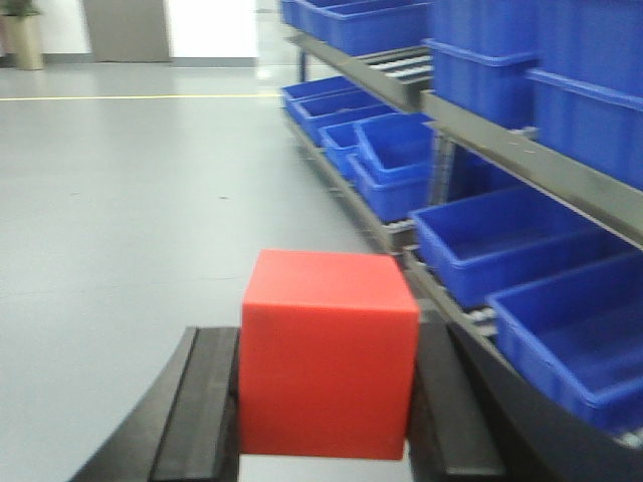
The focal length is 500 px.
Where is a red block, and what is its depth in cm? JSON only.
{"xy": [329, 326], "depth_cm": 10.5}
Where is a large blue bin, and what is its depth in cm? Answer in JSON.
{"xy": [489, 85], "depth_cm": 112.9}
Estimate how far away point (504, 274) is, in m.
1.40
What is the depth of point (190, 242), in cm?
211.6
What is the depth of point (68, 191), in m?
2.56
